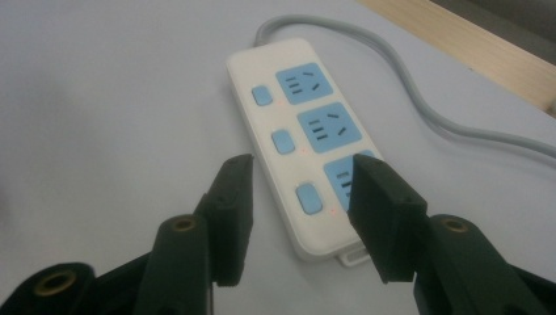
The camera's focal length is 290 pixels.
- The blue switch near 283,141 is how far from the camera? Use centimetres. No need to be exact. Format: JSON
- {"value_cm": 19}
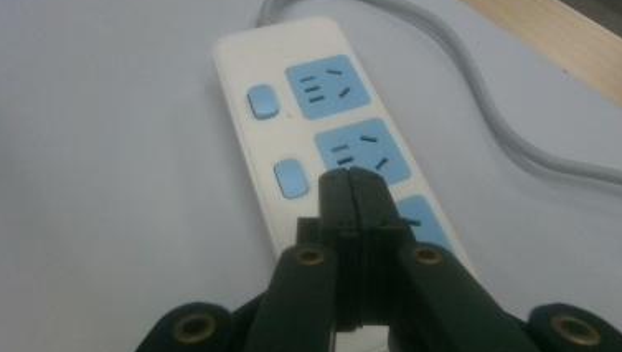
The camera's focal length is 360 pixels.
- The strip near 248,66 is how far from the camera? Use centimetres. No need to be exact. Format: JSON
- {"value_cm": 18}
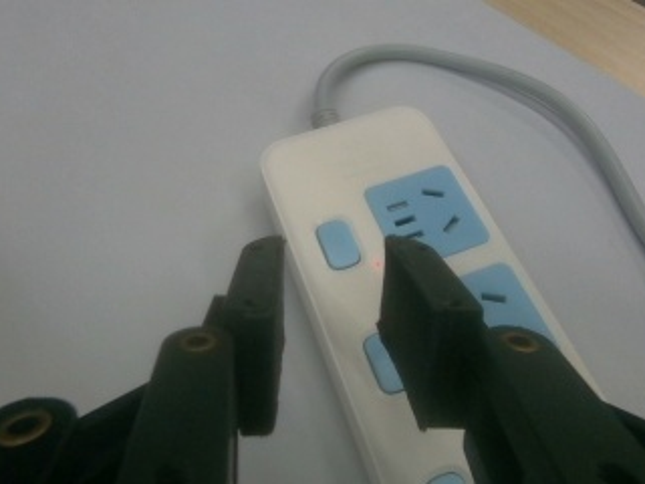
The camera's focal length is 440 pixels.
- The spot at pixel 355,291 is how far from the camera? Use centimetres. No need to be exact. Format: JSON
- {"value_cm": 14}
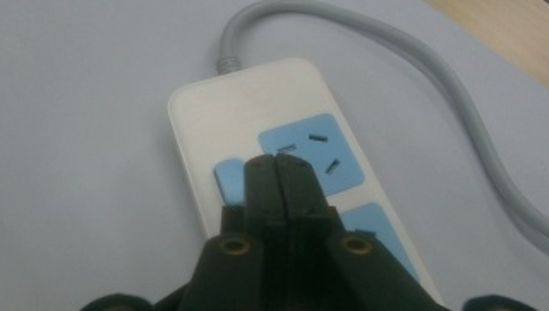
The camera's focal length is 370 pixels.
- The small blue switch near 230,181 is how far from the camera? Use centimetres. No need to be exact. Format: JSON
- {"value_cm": 14}
